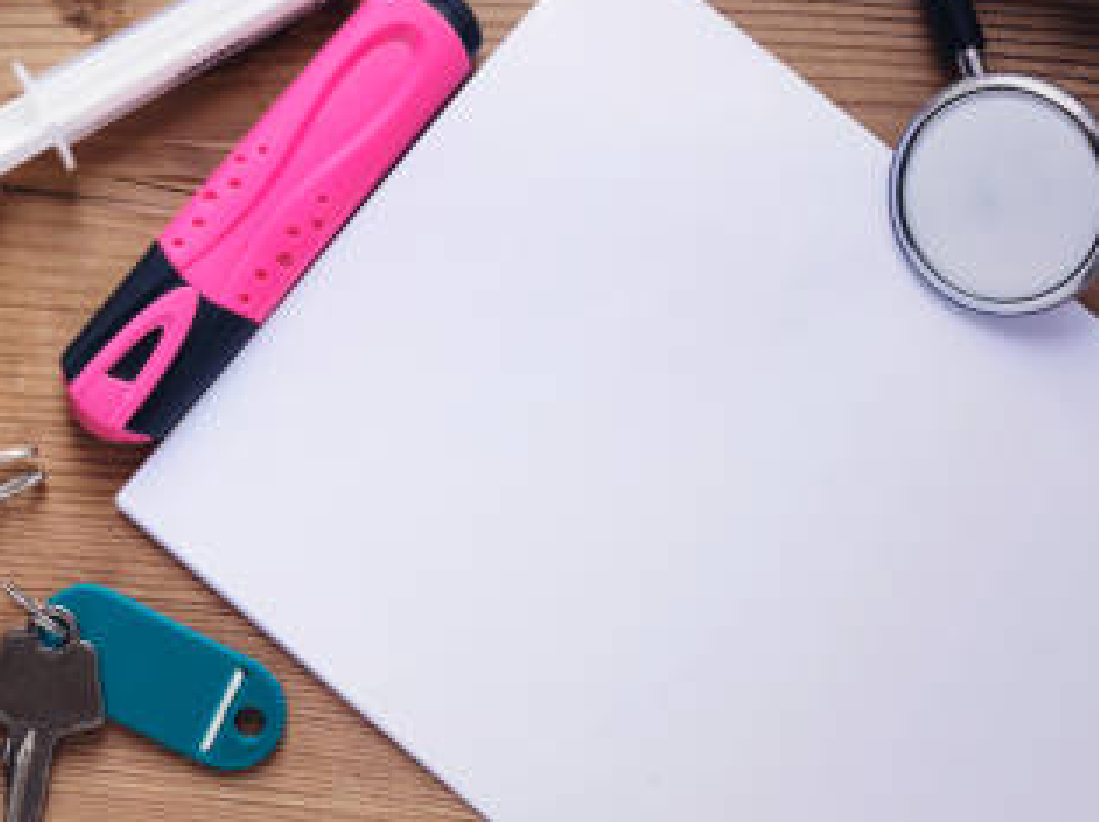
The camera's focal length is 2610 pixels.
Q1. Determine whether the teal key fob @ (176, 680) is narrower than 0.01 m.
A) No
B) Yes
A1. A

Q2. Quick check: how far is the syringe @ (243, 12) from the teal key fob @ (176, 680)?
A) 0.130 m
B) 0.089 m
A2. A

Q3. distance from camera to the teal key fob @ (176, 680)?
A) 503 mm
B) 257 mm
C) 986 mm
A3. A

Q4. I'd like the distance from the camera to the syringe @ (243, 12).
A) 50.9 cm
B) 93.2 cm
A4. A

